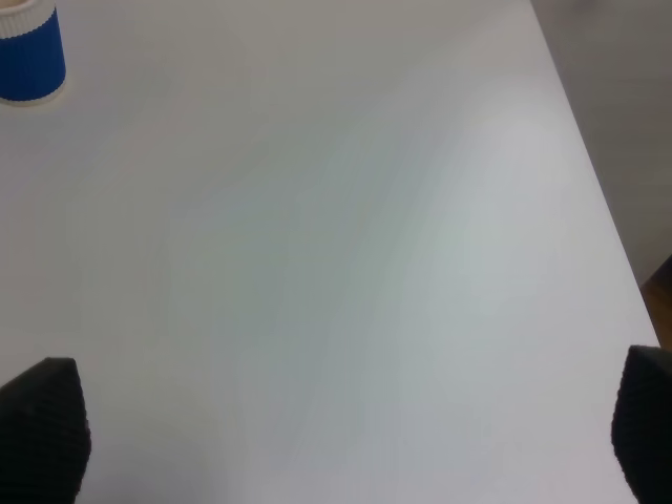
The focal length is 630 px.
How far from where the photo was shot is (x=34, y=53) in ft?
1.25

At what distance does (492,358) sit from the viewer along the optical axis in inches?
14.52

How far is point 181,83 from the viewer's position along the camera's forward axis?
18.08 inches

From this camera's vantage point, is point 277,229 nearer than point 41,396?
No

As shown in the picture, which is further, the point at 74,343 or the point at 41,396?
the point at 74,343

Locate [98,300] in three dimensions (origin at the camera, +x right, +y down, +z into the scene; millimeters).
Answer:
(-127, 24, 343)

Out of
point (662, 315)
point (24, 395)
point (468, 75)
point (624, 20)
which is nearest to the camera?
point (24, 395)

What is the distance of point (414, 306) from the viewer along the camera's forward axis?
38.2 centimetres

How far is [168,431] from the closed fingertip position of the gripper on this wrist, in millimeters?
215

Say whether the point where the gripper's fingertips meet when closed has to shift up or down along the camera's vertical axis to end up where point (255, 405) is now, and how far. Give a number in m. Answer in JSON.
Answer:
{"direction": "down", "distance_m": 0.046}

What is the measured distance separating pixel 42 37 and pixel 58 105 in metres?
0.06

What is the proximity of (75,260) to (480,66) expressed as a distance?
1.205ft

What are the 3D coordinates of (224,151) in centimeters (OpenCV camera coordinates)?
(-7.4, -7.0, 42.7)

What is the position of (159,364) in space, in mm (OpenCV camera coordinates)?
(-90, 56, 328)

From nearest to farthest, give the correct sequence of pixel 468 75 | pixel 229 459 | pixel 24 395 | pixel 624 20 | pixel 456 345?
pixel 24 395, pixel 229 459, pixel 456 345, pixel 468 75, pixel 624 20

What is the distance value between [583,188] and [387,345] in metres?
0.21

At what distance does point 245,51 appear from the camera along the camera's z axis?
0.50m

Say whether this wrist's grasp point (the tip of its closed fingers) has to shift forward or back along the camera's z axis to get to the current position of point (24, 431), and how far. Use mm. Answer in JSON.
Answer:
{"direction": "back", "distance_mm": 24}

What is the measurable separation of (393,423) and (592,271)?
7.23 inches

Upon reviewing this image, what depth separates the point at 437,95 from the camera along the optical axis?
0.51 m

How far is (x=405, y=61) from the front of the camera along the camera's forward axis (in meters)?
0.53

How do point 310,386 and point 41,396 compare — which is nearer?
point 41,396

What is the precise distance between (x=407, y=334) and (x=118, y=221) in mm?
183

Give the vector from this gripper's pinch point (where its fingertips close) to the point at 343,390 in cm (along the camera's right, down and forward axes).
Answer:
(0.1, 4.1, 22.1)

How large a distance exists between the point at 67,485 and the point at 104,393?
0.22 m

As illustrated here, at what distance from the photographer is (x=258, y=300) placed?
363 millimetres

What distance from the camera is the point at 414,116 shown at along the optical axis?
0.49 metres
